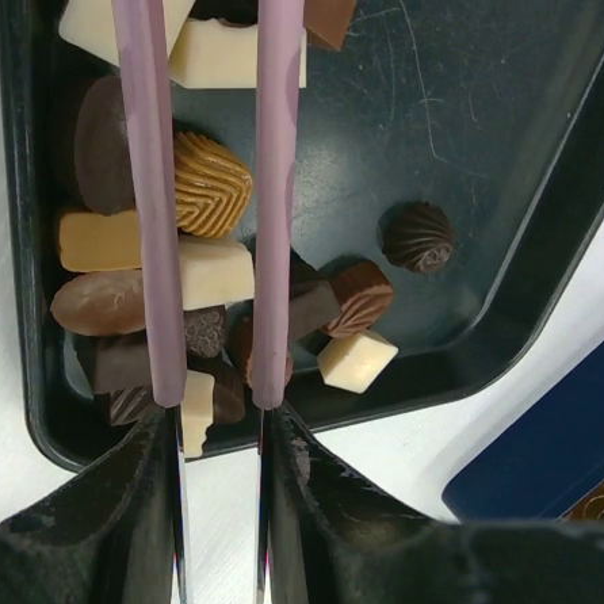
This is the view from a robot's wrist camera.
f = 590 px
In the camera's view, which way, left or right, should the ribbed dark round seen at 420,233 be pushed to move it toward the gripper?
left
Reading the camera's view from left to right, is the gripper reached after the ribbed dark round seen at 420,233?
no
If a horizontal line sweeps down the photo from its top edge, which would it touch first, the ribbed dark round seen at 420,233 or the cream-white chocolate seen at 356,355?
the ribbed dark round
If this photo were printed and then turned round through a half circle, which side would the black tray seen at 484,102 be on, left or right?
left
